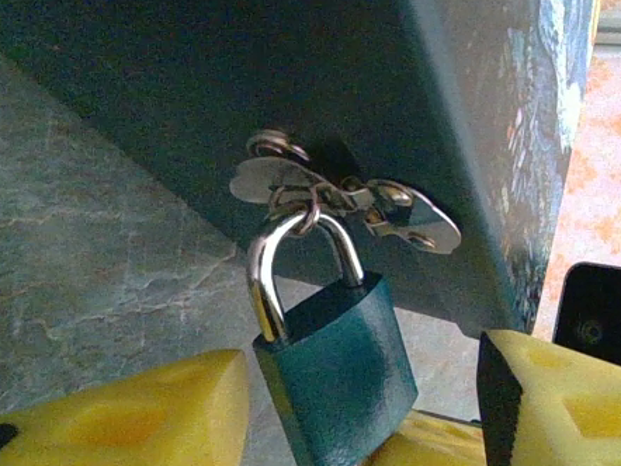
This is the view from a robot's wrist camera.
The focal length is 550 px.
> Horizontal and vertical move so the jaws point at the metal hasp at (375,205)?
right by 0.002 meters and up by 0.028 meters
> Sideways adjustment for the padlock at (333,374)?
left by 0.004 meters
